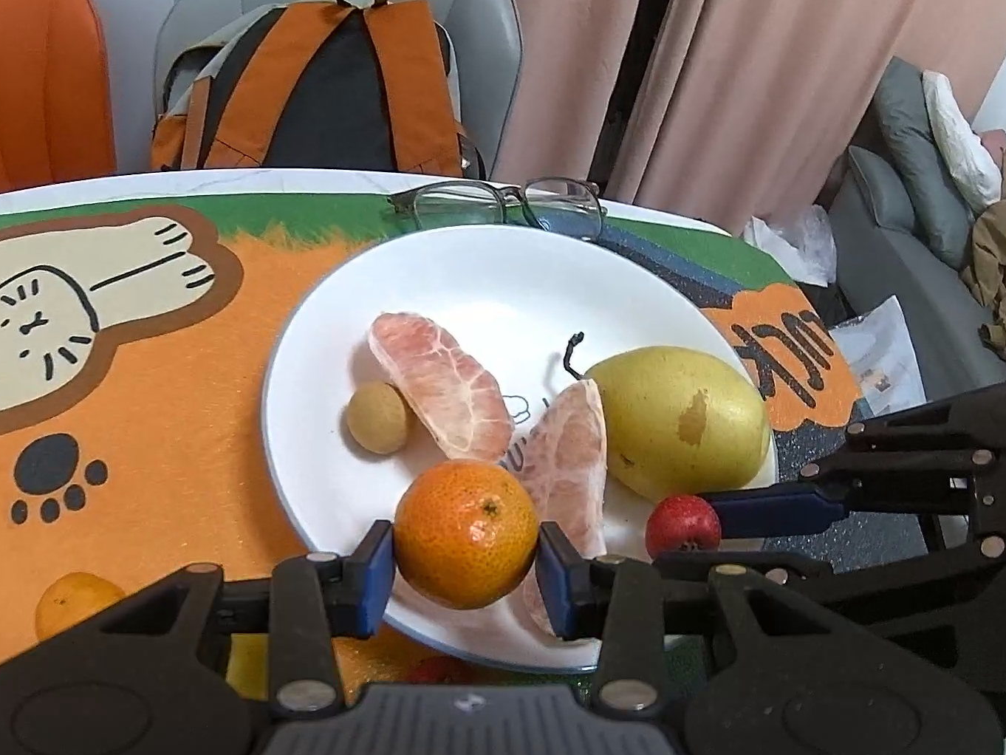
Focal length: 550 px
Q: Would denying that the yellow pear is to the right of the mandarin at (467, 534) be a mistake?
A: yes
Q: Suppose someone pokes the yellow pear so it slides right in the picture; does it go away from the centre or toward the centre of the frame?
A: away from the centre
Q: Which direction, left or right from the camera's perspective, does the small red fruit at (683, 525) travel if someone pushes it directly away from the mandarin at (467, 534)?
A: right
